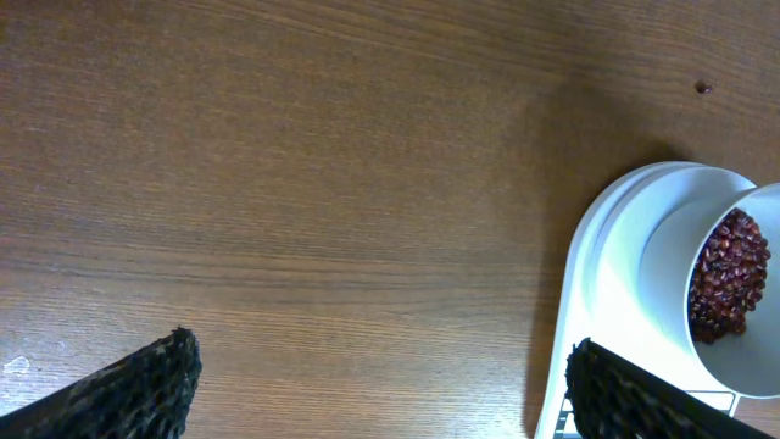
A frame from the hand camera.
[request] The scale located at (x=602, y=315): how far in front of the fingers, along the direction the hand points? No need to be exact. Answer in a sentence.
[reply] The fingertips would draw level with the scale located at (x=602, y=315) after a forward move of 13cm.
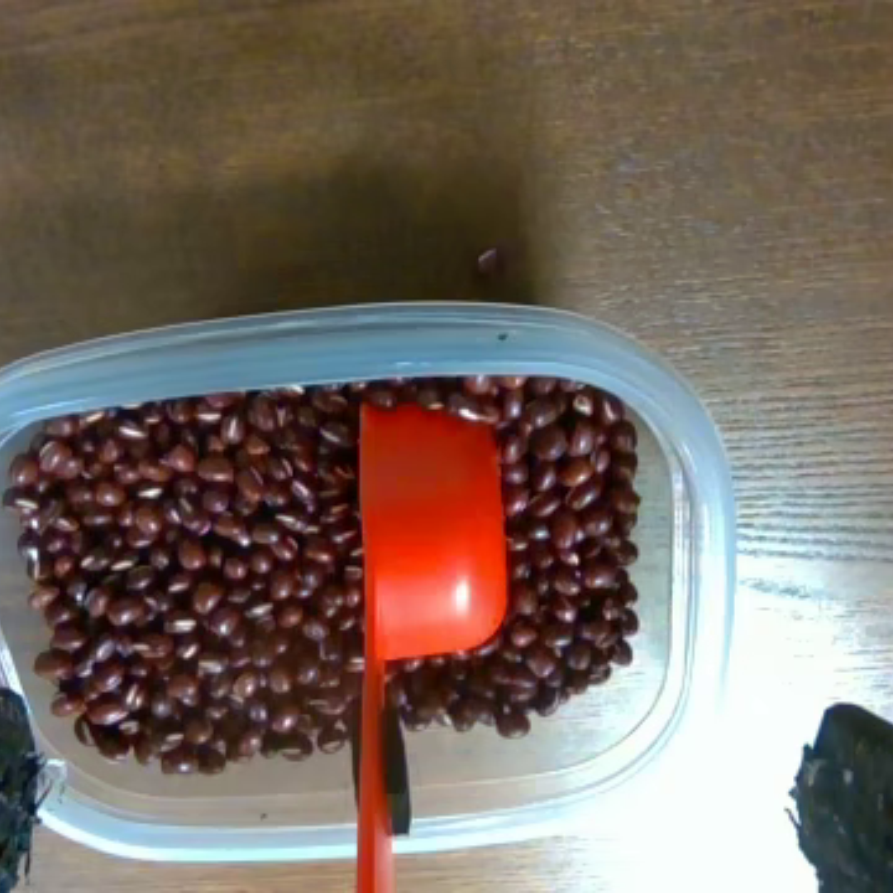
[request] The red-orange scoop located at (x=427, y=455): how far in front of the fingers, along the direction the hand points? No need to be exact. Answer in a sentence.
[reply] The fingertips would draw level with the red-orange scoop located at (x=427, y=455) after a forward move of 8cm.
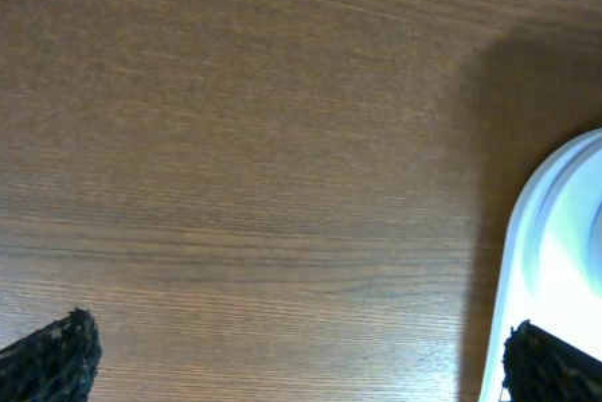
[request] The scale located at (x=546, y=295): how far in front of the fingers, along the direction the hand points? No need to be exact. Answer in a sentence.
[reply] The fingertips would draw level with the scale located at (x=546, y=295) after a forward move of 13cm.
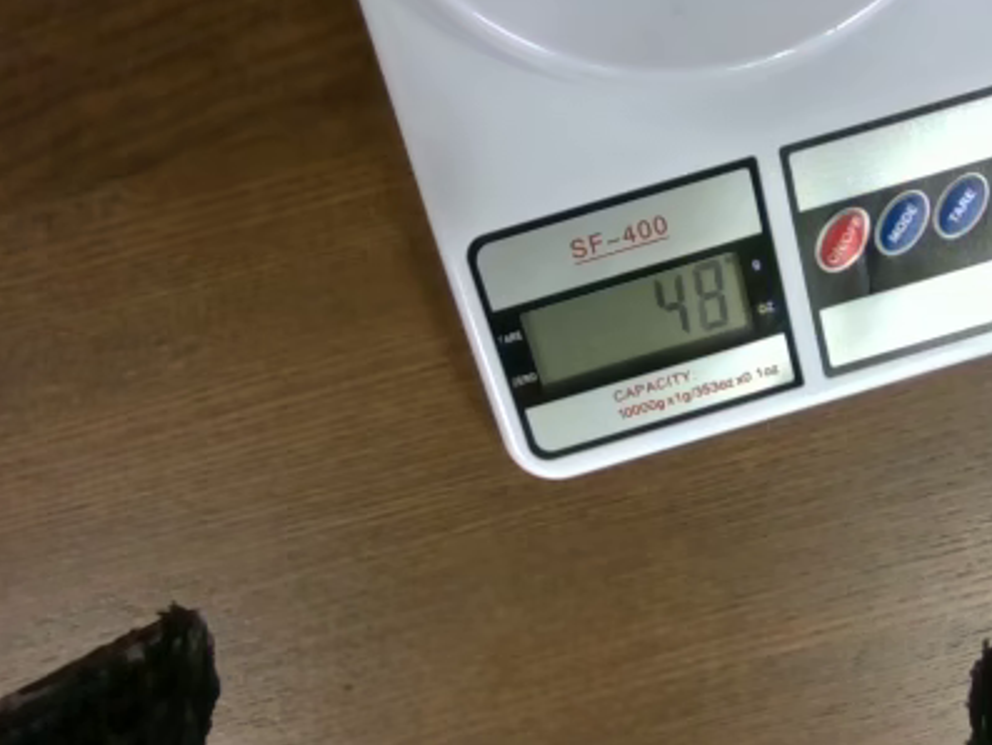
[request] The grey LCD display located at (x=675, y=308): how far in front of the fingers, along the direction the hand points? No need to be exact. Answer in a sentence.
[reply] The fingertips would draw level with the grey LCD display located at (x=675, y=308) after a forward move of 11cm.
